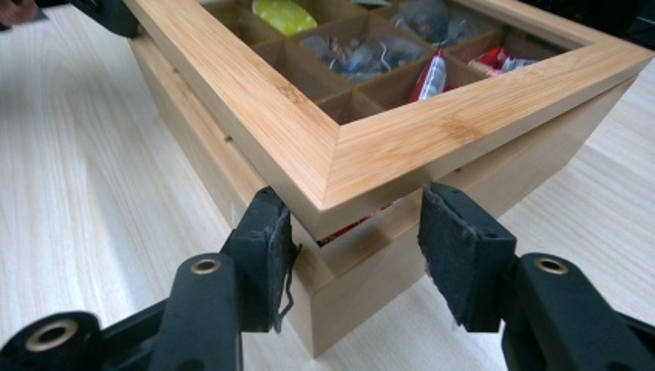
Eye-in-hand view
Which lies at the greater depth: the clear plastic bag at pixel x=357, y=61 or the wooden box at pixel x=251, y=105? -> clear plastic bag
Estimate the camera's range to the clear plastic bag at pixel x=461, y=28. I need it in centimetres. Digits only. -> 24.4
